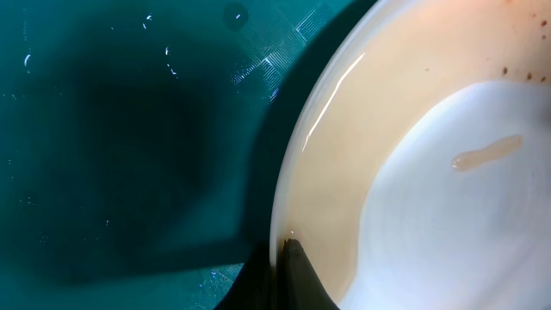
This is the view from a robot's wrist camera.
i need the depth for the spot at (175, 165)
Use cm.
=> approximately 8.5 cm
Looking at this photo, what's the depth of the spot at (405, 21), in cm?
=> approximately 8.6 cm
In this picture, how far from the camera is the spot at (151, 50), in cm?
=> approximately 7.7 cm
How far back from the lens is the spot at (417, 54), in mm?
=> approximately 90 mm
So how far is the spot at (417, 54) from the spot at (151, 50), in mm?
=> approximately 81 mm
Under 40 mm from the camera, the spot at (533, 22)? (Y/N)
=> N
